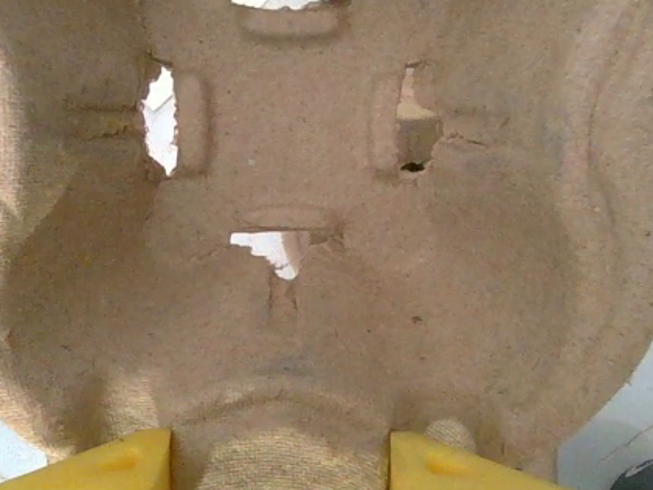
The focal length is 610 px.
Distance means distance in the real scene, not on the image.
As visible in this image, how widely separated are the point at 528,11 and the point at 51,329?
8.5 centimetres

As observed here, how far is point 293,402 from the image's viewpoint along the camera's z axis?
3.45 inches

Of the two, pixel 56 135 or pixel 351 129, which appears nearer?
pixel 56 135

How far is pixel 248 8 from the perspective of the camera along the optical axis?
0.363 ft

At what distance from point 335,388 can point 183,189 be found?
0.165ft

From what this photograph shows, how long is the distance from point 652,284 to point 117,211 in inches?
3.23

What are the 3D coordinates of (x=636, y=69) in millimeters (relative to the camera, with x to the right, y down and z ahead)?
(39, -22, 79)

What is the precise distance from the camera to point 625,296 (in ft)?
0.28

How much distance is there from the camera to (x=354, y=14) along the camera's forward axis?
11.2 centimetres

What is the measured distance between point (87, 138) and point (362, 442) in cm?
6.1

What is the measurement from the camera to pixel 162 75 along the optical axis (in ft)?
0.37

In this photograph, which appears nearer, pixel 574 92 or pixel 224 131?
pixel 574 92

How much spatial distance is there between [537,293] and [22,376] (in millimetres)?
76

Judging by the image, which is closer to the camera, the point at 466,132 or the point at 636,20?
the point at 636,20

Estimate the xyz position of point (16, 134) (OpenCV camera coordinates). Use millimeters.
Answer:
(-41, -15, 77)

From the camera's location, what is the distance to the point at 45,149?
0.271 ft

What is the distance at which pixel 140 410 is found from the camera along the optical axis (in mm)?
91

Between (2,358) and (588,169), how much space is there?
0.08m

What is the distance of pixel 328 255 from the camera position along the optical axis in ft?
0.38

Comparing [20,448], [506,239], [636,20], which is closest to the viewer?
[636,20]

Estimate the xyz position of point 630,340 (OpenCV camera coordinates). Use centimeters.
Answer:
(4.1, 1.3, 8.7)

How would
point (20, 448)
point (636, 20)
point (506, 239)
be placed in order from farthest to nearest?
1. point (20, 448)
2. point (506, 239)
3. point (636, 20)

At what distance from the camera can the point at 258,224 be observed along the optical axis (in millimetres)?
119
